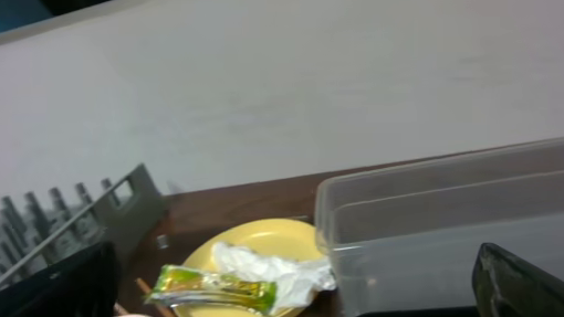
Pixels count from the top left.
Which object, the surface at <556, 262> or the plate near <252, 235>, has more distance to the camera? Reply in plain English.
=> The plate near <252, 235>.
How far is the surface at <446, 257> from the plate near <252, 235>? Measure in inches. Reply in plain English.
=> Roughly 11.0 in.
I'd like the distance from the camera to the surface at <552, 229>. Measure in inches. Reply in plain English.
=> About 10.0 in from the camera.
How much further from the lens than the surface at <446, 257> is the surface at <290, 189>? Measure in inches. Reply in plain English.
=> 13.7 in behind.
